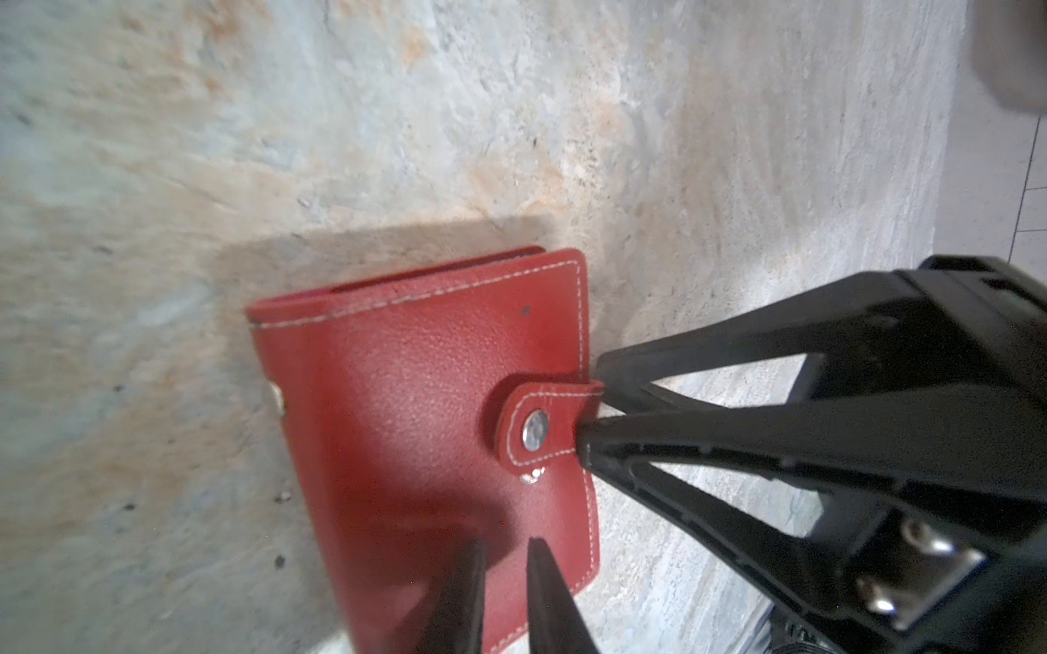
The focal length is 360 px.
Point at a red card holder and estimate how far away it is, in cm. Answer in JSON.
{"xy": [412, 366], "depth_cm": 8.3}
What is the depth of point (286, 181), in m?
0.070
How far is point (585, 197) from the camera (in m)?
0.112
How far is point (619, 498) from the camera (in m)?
0.144
